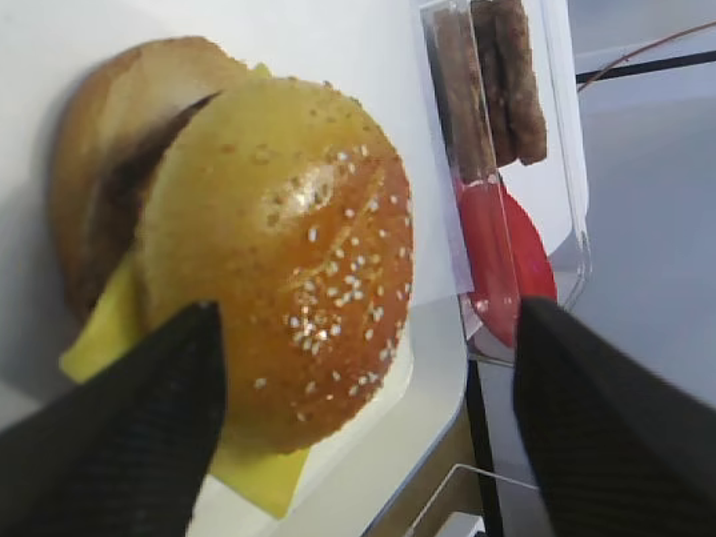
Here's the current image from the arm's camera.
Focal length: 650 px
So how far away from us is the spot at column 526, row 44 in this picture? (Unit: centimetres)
31.0
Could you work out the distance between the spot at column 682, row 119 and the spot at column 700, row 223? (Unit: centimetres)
26.1
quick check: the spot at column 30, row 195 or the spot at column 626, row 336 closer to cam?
spot at column 30, row 195
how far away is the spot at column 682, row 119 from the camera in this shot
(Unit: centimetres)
147.2
